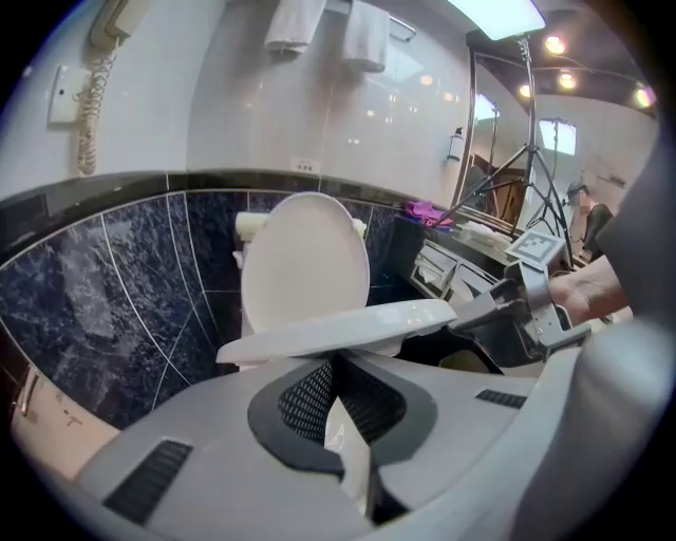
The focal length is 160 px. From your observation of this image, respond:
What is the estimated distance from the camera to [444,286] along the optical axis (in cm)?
45.1

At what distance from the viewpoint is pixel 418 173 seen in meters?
0.590

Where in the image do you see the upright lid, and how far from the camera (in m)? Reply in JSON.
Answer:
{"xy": [306, 265], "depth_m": 0.413}

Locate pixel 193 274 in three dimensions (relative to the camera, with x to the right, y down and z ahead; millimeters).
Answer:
(-542, 23, 494)

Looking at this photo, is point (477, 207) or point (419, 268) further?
point (477, 207)

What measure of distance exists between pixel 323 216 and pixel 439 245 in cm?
38.1

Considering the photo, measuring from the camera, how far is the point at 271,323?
0.418m

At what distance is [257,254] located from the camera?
0.358 meters

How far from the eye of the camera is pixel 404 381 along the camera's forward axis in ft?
0.200

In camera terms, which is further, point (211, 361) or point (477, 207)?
point (477, 207)

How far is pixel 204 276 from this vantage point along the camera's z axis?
0.546m

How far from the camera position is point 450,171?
2.027ft

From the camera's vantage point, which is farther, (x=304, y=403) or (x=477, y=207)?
(x=477, y=207)

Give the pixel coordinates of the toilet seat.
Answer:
(338, 329)

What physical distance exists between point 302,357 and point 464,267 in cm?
49.2

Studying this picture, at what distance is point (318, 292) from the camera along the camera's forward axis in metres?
0.441

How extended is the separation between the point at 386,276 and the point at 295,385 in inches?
31.58

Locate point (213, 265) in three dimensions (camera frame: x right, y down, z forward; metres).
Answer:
(-0.476, -0.010, 0.540)

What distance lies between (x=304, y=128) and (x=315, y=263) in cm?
44.1
